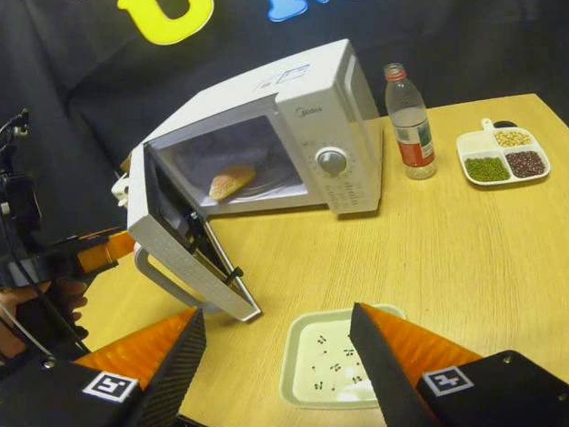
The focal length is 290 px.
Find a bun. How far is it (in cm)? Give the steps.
Pixel: (233, 178)
Edge pixels: (209, 194), (252, 168)
Apparent size = sqrt((252 - 209)^2 + (194 - 168)^2) = 50 px
Physical size: about 11.1 cm
Distance from the camera = focal length * physical size / apparent size = 290 * 11.1 / 50 = 64.4 cm
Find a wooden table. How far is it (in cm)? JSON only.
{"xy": [491, 267], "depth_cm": 29.1}
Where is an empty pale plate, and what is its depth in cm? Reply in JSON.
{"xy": [325, 358], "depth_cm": 30.1}
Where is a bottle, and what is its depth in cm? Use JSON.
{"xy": [411, 121], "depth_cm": 41.0}
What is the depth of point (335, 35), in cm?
65.8
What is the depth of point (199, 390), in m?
0.318
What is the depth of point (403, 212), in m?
0.442
